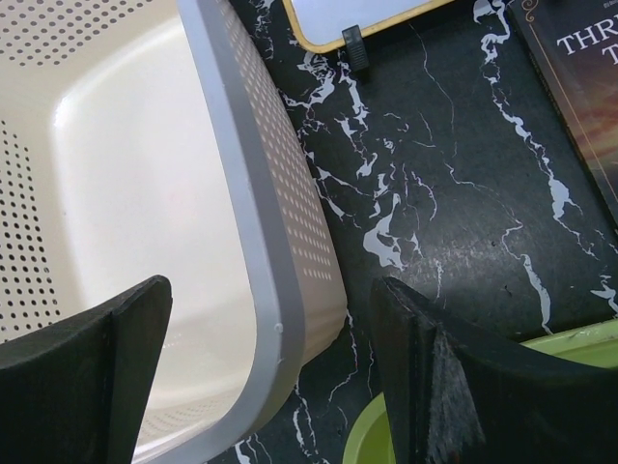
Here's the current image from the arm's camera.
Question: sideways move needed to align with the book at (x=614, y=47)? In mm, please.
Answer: right: 230 mm

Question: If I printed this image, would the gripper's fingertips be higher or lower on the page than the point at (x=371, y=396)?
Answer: higher

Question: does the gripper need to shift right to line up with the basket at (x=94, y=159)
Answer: nope

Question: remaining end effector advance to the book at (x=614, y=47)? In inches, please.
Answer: 7.5 in

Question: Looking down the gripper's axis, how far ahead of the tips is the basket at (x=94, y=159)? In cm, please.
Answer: 24.7 cm

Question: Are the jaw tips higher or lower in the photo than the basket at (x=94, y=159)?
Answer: lower

